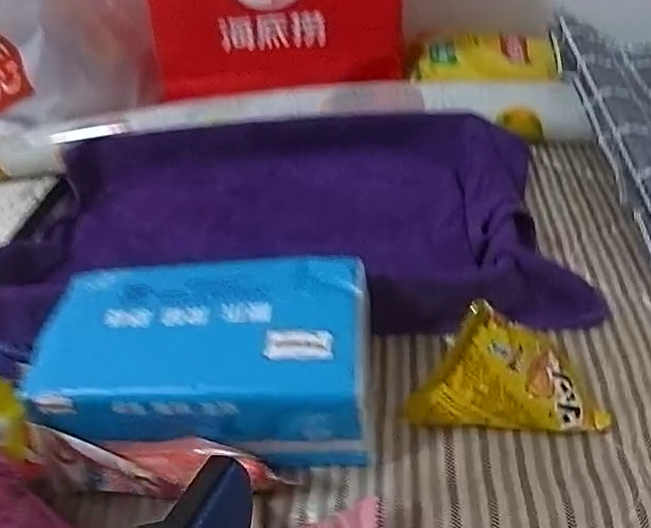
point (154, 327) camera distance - 26.2 centimetres
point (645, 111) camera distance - 40.9 centimetres
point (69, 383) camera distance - 24.5 centimetres
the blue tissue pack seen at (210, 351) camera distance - 24.7 centimetres
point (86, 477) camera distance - 25.3 centimetres
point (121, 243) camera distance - 42.1 centimetres
